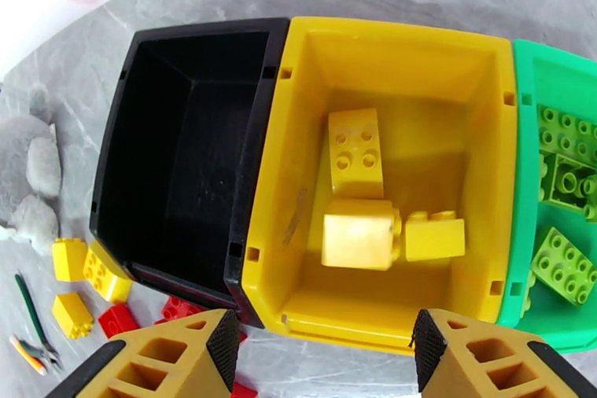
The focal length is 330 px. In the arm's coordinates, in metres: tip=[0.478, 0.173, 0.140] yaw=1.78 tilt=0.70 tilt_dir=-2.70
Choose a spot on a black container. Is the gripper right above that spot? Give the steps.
Black container: pixel (180, 158)
Spot straight below the gripper: (362, 273)
Offset right in the image ≈ -0.143 m
Offset up in the image ≈ 0.084 m
Image right, in the arm's axes = (cos(yaw), sin(yaw)) = (cos(1.78), sin(1.78)) = (-0.208, 0.978)
Image up, in the arm's axes = (-sin(yaw), cos(yaw)) = (-0.978, -0.208)
Move = offset right × image right + offset up × image up = -0.143 × (-0.208, 0.978) + 0.084 × (-0.978, -0.208) = (-0.052, -0.157) m
Goal = tip + move = (0.478, 0.173) + (-0.052, -0.157) = (0.426, 0.016) m
Distance to move = √((-0.052)² + (-0.157)²) = 0.165 m
Lined up (within 0.02 m)? 0.165 ≥ 0.02, so no
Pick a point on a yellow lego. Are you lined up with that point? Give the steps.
Yellow lego: pixel (355, 138)
Spot straight below the gripper: (362, 273)
Offset right in the image ≈ -0.001 m
Offset up in the image ≈ 0.085 m
Image right, in the arm's axes = (cos(yaw), sin(yaw)) = (cos(1.78), sin(1.78)) = (-0.208, 0.978)
Image up, in the arm's axes = (-sin(yaw), cos(yaw)) = (-0.978, -0.208)
Move = offset right × image right + offset up × image up = -0.001 × (-0.208, 0.978) + 0.085 × (-0.978, -0.208) = (-0.083, -0.019) m
Goal = tip + move = (0.478, 0.173) + (-0.083, -0.019) = (0.395, 0.154) m
Distance to move = √((-0.083)² + (-0.019)²) = 0.085 m
Lined up (within 0.02 m)? 0.085 ≥ 0.02, so no
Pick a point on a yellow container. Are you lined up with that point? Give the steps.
Yellow container: pixel (440, 87)
Spot straight below the gripper: (362, 273)
Offset right in the image ≈ 0.056 m
Offset up in the image ≈ 0.116 m
Image right, in the arm's axes = (cos(yaw), sin(yaw)) = (cos(1.78), sin(1.78)) = (-0.208, 0.978)
Image up, in the arm's axes = (-sin(yaw), cos(yaw)) = (-0.978, -0.208)
Move = offset right × image right + offset up × image up = 0.056 × (-0.208, 0.978) + 0.116 × (-0.978, -0.208) = (-0.125, 0.031) m
Goal = tip + move = (0.478, 0.173) + (-0.125, 0.031) = (0.353, 0.204) m
Distance to move = √((-0.125)² + 0.031²) = 0.129 m
Lined up (within 0.02 m)? 0.129 ≥ 0.02, so no
